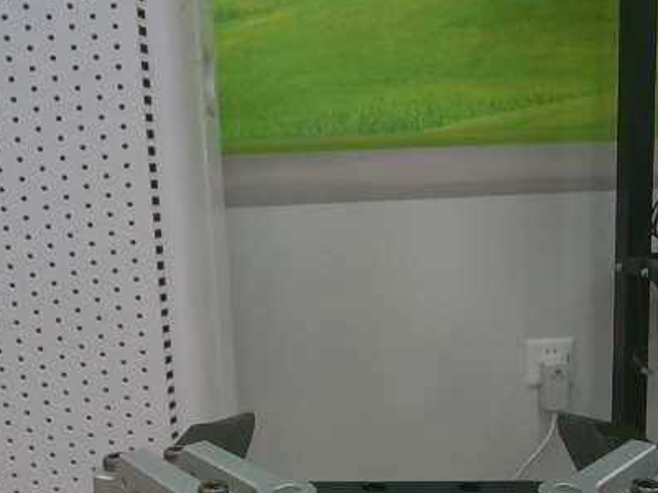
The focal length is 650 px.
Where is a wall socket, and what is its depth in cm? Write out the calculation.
Position in the image: (542, 350)
Endpoints: (527, 362), (569, 362)
Span in pixels = 569 − 527 = 42 px
Real span ≈ 7.6 cm
Depth = focal length × real span / span in pixels = 650 × 7.6 / 42 = 117.6 cm
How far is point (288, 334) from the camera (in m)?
1.114
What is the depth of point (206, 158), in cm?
64.8
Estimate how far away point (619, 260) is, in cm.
101.4
